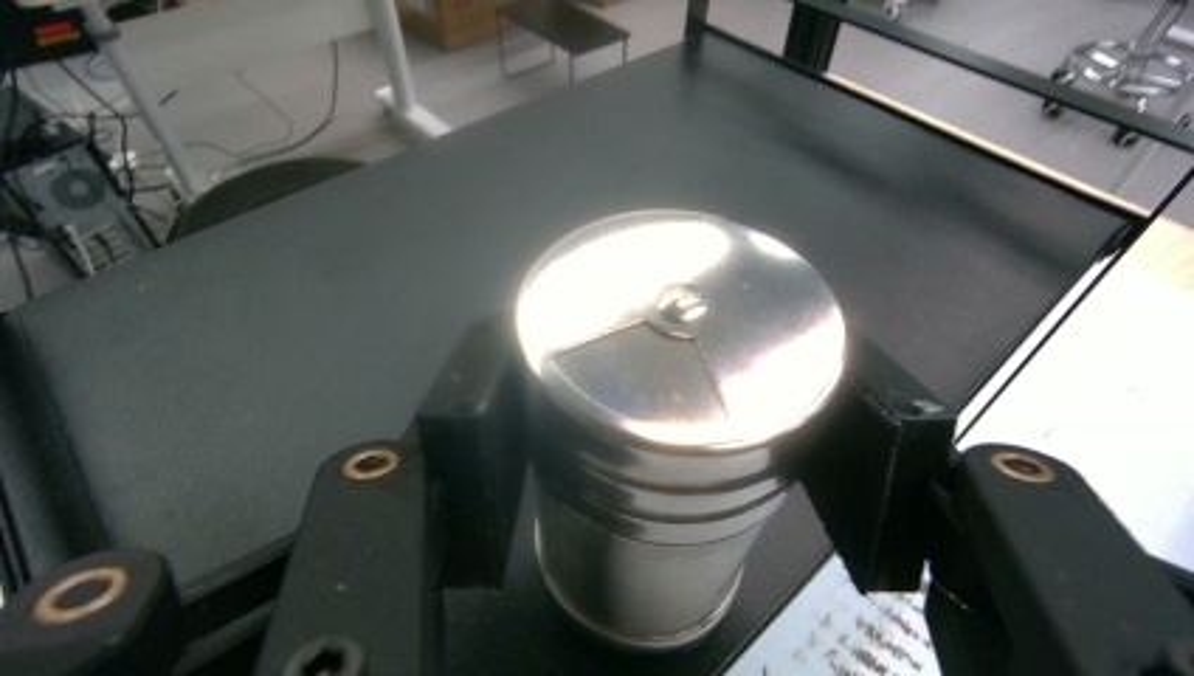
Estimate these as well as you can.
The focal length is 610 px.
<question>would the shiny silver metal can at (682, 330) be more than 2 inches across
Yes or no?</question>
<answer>no</answer>
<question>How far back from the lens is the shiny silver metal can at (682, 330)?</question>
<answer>Roughly 2.4 inches from the viewpoint.</answer>
